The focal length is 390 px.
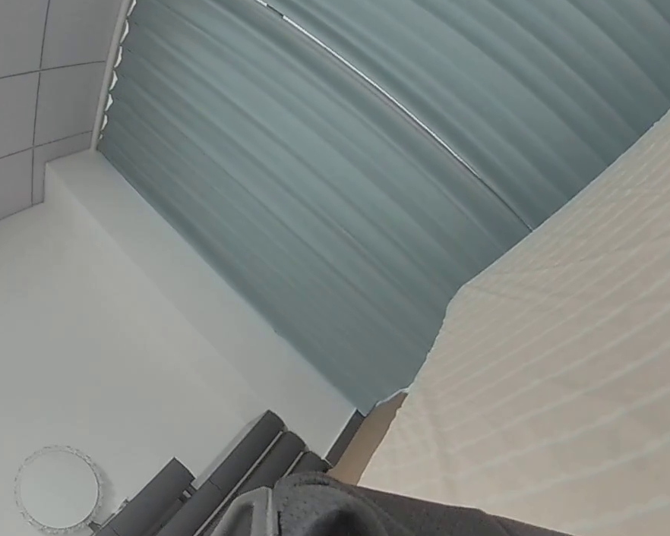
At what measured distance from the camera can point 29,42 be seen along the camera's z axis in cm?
162.0

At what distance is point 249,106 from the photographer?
2031 millimetres

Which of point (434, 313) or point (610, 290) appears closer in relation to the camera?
point (610, 290)

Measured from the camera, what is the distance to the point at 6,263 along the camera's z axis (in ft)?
7.04

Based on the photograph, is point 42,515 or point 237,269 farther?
point 237,269

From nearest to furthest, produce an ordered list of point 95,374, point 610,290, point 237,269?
point 610,290, point 95,374, point 237,269

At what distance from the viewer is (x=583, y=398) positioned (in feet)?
1.73

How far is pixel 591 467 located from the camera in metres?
0.41

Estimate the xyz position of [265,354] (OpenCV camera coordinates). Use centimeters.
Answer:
(-44.9, 56.6, 251.6)

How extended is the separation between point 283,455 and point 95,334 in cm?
145.4

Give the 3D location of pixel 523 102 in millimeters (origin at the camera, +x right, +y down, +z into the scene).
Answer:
(773, -663, 1492)

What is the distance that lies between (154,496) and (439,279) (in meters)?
1.82

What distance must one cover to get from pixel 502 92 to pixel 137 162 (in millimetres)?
2369

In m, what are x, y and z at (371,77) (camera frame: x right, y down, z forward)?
(0.180, -0.860, 1.707)

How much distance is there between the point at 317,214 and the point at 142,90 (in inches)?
57.78

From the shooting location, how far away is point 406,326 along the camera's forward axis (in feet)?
7.29

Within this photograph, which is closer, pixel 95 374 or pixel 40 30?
pixel 40 30

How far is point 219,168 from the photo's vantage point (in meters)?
2.30

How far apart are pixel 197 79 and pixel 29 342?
6.349 feet

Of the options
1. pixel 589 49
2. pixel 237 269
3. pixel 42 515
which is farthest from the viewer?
pixel 237 269

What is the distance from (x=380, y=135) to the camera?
1.81m

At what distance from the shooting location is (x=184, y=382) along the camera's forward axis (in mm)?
2399

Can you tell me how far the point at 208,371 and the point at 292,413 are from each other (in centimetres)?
61.5
